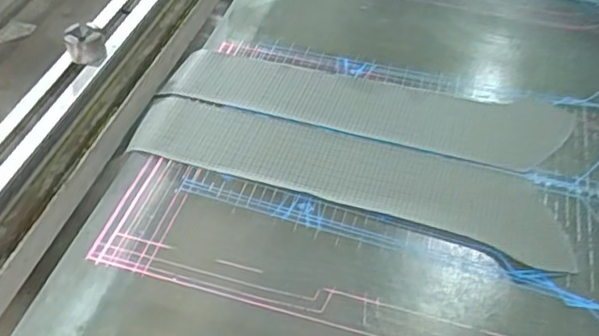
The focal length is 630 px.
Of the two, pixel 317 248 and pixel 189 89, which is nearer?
pixel 317 248

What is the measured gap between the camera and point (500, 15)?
848mm

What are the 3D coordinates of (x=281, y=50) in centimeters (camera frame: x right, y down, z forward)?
(-2.2, -14.0, 74.2)

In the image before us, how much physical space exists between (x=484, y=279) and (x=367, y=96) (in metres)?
0.252

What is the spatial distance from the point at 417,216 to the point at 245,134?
0.192 m

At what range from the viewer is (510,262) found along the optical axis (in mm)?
552

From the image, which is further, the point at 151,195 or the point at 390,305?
the point at 151,195

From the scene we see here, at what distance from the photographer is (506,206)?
0.595 meters

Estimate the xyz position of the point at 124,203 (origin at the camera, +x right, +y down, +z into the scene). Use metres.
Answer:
(-0.162, 0.033, 0.580)

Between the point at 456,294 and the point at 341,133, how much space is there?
206mm

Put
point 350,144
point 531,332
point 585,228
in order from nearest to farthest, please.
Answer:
point 531,332, point 585,228, point 350,144

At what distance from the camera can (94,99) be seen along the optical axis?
65.8 centimetres

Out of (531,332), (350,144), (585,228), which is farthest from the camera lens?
(350,144)

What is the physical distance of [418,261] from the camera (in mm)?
547

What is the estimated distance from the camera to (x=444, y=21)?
82.8cm

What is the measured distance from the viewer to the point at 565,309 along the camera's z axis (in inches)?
20.69

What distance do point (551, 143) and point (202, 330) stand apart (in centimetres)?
40.8

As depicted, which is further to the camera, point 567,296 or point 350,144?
point 350,144

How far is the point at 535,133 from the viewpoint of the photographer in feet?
2.196

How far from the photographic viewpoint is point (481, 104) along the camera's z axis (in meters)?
0.710

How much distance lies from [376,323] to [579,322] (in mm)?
170

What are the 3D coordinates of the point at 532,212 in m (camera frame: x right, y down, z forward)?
(0.218, 0.041, 0.587)

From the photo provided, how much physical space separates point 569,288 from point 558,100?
10.36 inches
